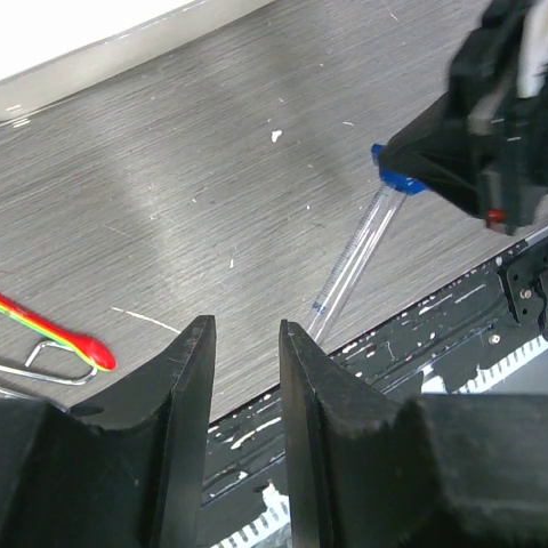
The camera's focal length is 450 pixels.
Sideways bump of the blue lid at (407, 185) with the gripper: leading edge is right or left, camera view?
Right.
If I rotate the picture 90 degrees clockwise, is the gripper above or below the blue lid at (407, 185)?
Above.
